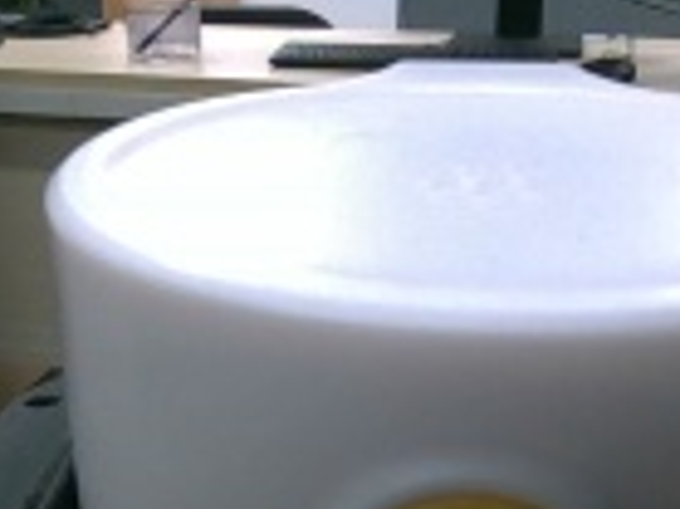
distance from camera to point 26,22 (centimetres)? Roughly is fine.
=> 200 centimetres.
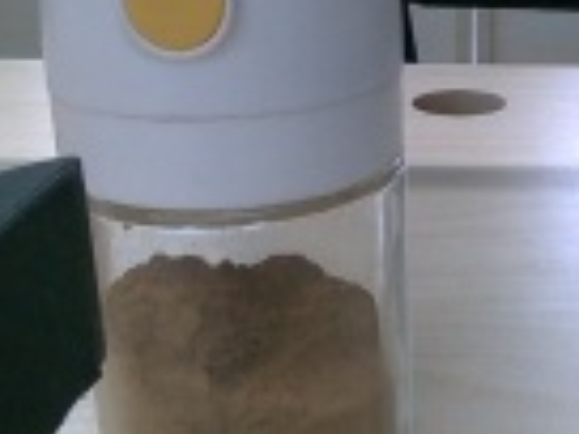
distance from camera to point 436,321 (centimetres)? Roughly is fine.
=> 27 centimetres.
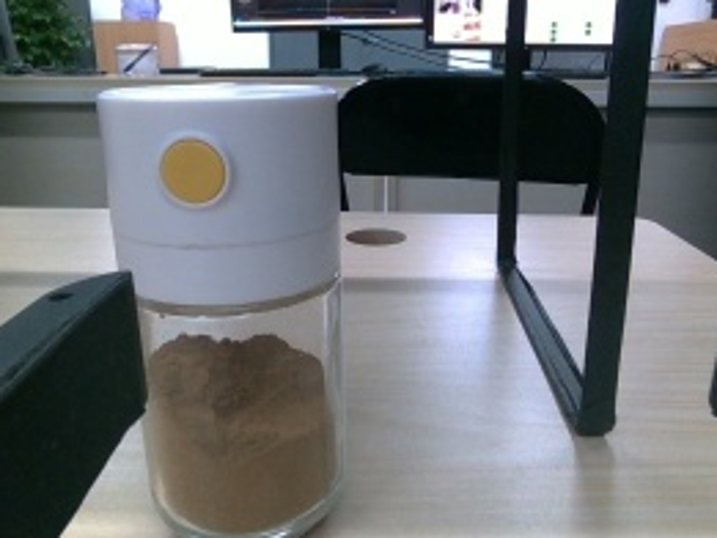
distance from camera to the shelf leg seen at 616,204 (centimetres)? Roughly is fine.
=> 19 centimetres.
